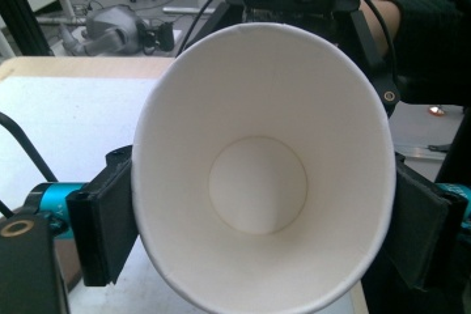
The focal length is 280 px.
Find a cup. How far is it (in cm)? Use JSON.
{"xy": [259, 182], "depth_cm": 11.7}
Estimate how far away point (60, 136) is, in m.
0.367
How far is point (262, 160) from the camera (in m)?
0.116
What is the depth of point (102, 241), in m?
0.070
